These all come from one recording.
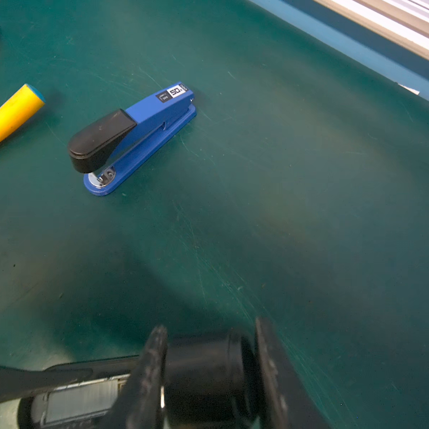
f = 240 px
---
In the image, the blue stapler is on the left.
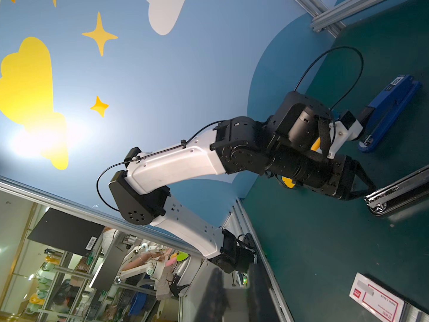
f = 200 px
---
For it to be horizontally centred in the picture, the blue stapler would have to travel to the left.
